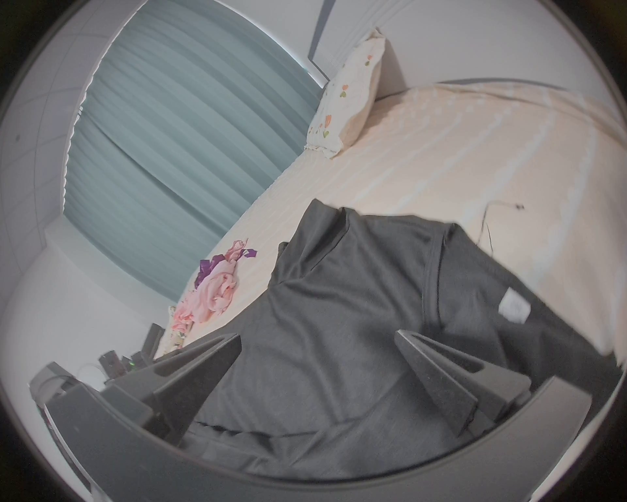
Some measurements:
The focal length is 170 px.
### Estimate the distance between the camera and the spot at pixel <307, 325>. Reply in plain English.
The scene depth at the spot at pixel <307, 325> is 18 centimetres.

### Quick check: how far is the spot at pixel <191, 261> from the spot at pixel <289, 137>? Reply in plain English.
A straight line from the spot at pixel <191, 261> to the spot at pixel <289, 137> would be 170 centimetres long.

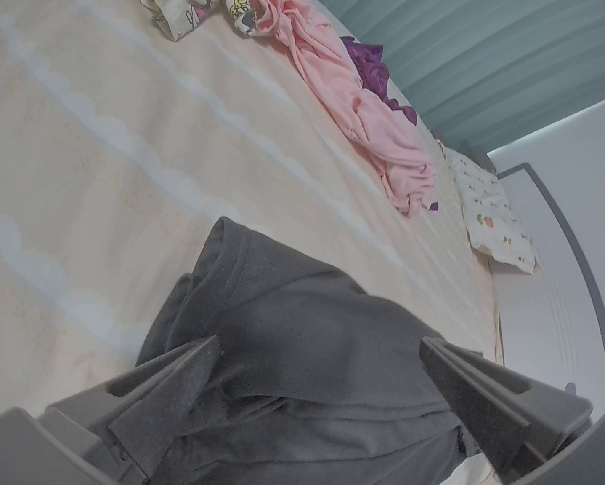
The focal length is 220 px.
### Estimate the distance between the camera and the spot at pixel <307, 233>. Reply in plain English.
The scene depth at the spot at pixel <307, 233> is 17 centimetres.

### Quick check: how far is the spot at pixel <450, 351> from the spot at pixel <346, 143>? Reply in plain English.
A straight line from the spot at pixel <450, 351> to the spot at pixel <346, 143> would be 25 centimetres long.

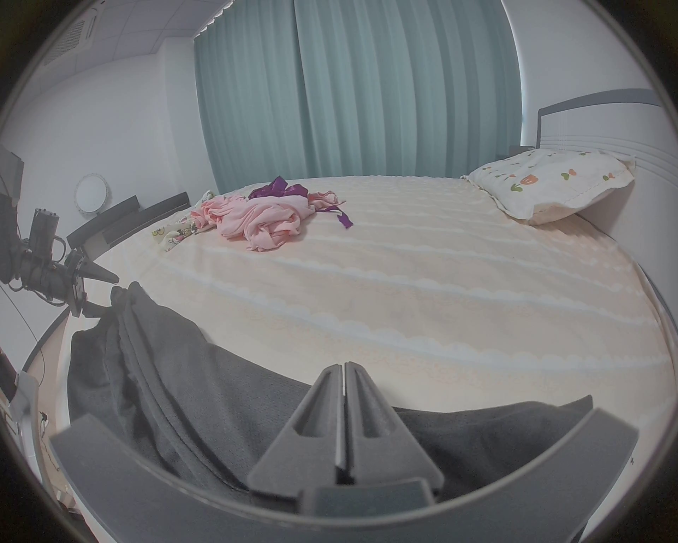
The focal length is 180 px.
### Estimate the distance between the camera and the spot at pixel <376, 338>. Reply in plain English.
The scene depth at the spot at pixel <376, 338> is 14 centimetres.

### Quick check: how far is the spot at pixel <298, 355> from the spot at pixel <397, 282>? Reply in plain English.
A straight line from the spot at pixel <298, 355> to the spot at pixel <397, 282> would be 12 centimetres long.

